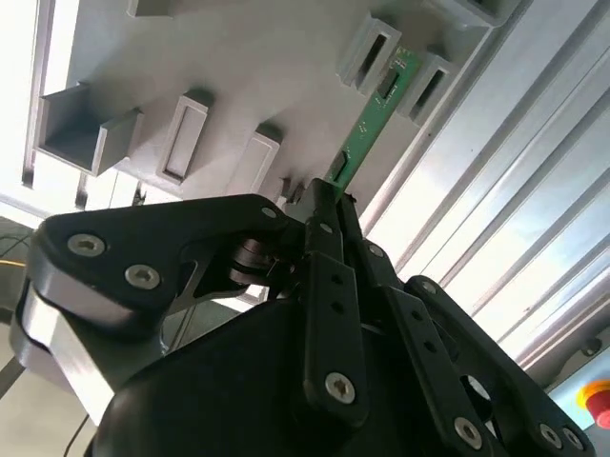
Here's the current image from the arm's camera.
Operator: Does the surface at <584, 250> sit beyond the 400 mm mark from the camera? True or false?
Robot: false
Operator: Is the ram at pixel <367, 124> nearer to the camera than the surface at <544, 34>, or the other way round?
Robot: the ram at pixel <367, 124>
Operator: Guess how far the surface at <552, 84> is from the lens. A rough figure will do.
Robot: 221 mm
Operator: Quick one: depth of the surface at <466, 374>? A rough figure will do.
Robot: 102 mm
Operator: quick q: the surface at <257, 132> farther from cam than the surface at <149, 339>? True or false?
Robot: true
